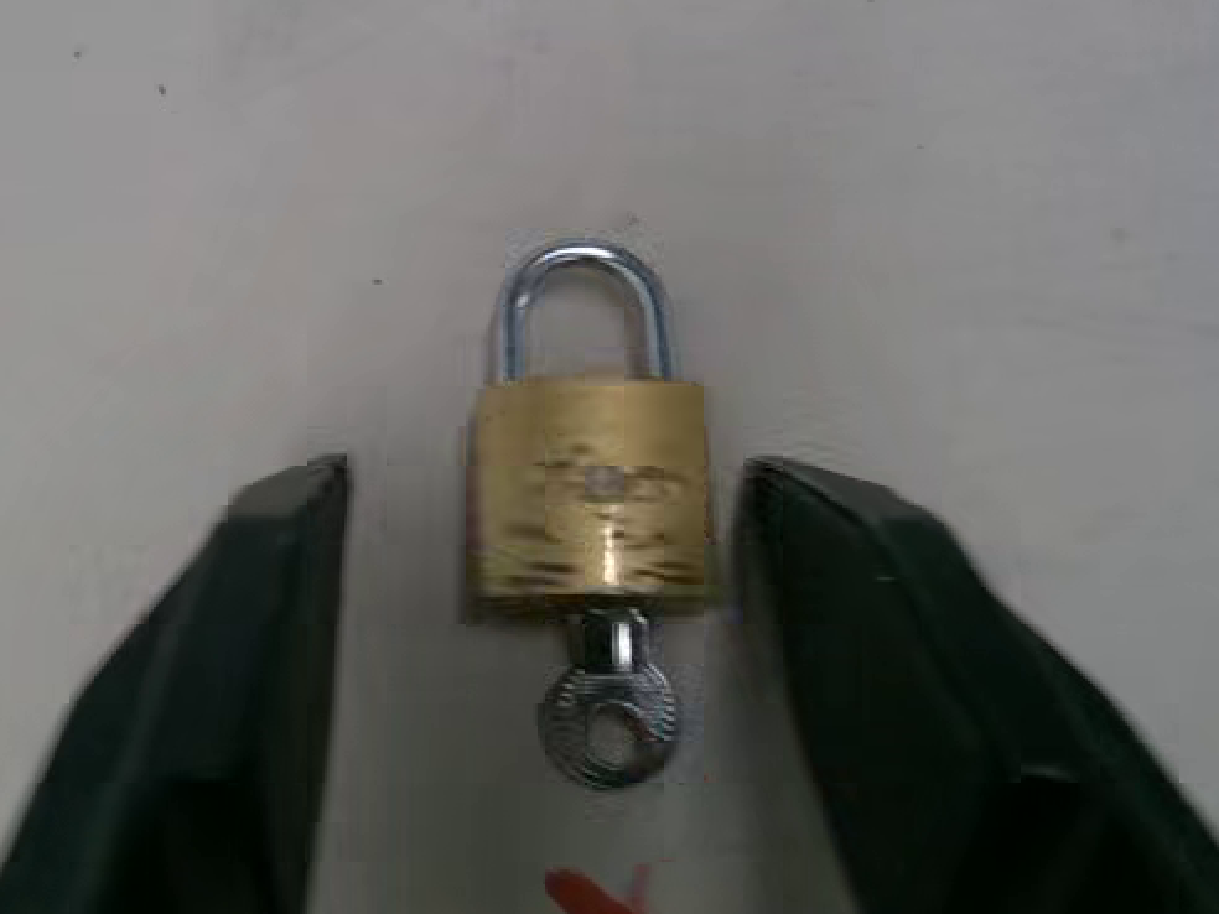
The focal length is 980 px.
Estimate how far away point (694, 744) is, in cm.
9.4
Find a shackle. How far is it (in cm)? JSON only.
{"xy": [595, 253], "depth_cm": 10.7}
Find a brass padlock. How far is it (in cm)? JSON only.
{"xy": [590, 464], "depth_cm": 9.4}
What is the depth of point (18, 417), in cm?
11.1
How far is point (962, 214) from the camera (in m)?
0.107
